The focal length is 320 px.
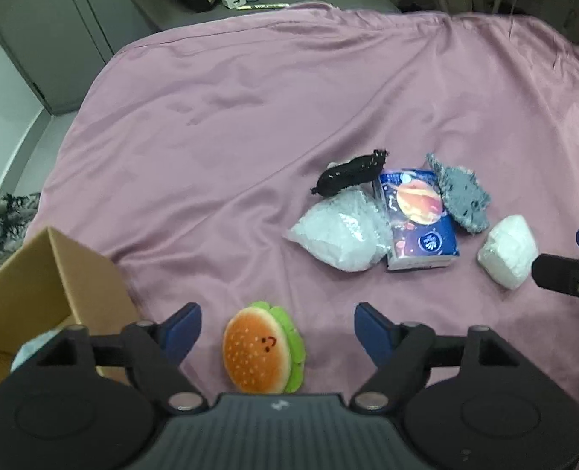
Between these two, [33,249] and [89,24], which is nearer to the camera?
[33,249]

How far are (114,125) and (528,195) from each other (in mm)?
445

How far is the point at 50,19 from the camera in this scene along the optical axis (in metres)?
0.720

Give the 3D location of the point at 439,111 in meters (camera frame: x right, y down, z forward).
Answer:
(0.155, -0.126, 0.284)

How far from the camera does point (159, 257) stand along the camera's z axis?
24.6cm

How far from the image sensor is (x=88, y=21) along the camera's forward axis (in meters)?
0.778

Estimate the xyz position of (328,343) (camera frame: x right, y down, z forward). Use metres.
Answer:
(0.027, 0.074, 0.207)

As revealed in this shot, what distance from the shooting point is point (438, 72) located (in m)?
0.301

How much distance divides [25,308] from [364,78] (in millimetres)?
391

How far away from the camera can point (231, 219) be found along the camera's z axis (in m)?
0.253

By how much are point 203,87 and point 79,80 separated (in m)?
1.173

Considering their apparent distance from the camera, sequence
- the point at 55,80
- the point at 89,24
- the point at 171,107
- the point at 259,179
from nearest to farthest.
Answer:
the point at 259,179
the point at 171,107
the point at 89,24
the point at 55,80

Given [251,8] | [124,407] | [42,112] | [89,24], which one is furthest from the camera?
[42,112]

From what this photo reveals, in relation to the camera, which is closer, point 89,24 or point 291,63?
point 291,63

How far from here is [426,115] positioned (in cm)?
28.2

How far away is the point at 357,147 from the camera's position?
27.2cm

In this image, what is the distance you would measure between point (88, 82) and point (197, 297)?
4.323 feet

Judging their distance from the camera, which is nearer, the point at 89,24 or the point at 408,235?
the point at 408,235

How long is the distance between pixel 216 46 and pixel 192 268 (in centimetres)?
29.9

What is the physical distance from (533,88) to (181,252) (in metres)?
0.421

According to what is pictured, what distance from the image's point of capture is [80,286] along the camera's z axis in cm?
15.6

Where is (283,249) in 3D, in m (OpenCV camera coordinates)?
(-0.005, 0.011, 0.242)

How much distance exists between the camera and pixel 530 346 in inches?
6.99
